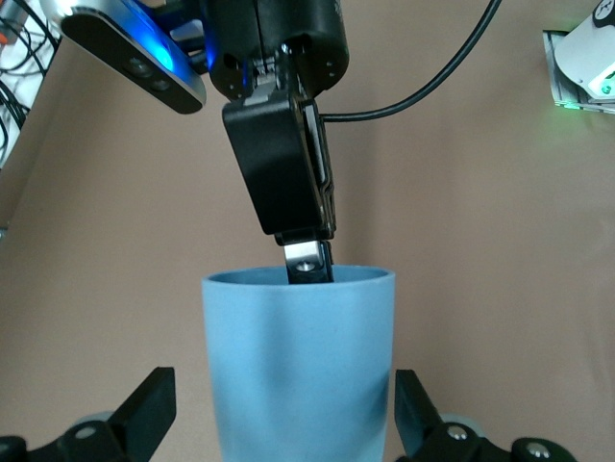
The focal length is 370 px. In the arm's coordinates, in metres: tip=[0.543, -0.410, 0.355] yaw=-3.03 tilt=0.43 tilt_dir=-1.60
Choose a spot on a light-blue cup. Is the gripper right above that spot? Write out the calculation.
Light-blue cup: at (300, 351)
Where the gripper would land: (287, 376)
Offset right in the picture: about 0.005 m
Offset up in the picture: about 0.009 m
Picture right, in the arm's axes = (cos(yaw), sin(yaw)) = (cos(-3.03), sin(-3.03)) = (-0.994, -0.111)
Picture up, in the arm's axes = (-sin(yaw), cos(yaw)) = (0.111, -0.994)
Move = offset right * picture right + offset up * picture up = 0.005 * (-0.994, -0.111) + 0.009 * (0.111, -0.994) = (-0.004, -0.010) m
Goal = tip + move = (0.543, -0.410) + (-0.004, -0.010) = (0.539, -0.420) m
Length of the move = sqrt((-0.004)^2 + (-0.010)^2) = 0.011 m
Lined up (within 0.02 m)? 0.011 < 0.02, so yes
